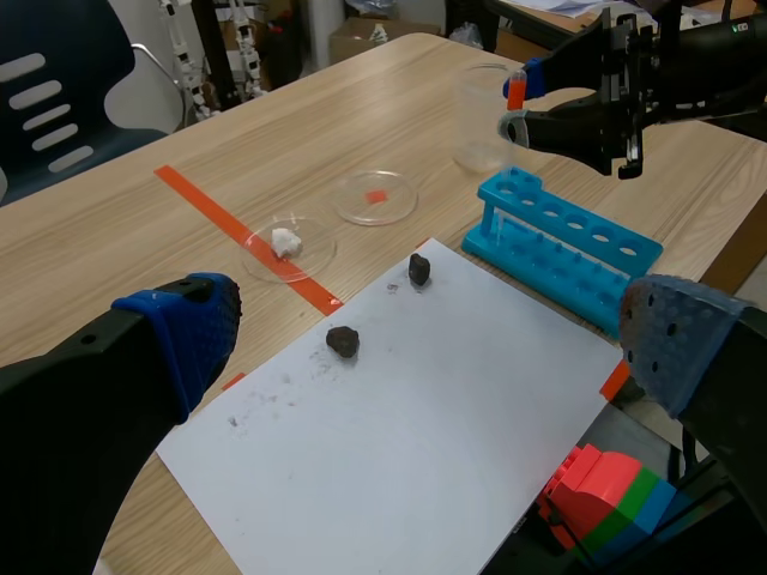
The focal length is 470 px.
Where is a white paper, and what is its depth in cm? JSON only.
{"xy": [420, 409], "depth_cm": 34.1}
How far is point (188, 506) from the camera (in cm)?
29.8
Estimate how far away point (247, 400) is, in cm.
34.8
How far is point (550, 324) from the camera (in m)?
0.389
